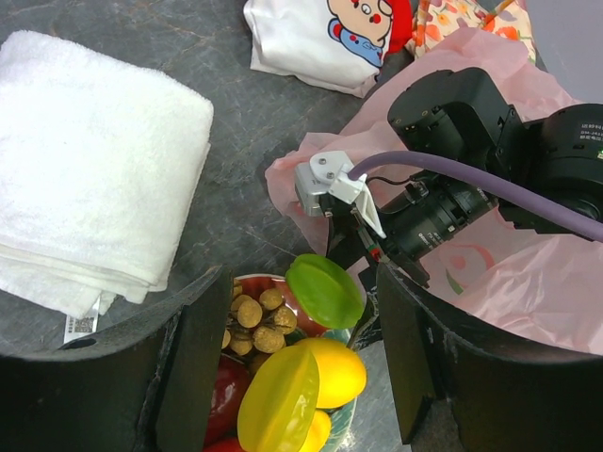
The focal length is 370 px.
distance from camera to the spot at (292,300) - 37.6 centimetres
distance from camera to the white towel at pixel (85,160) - 33.0 centimetres
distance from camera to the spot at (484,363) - 6.1 centimetres
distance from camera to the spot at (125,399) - 6.4 centimetres
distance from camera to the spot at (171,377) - 8.5 centimetres
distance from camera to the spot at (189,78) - 42.8 centimetres
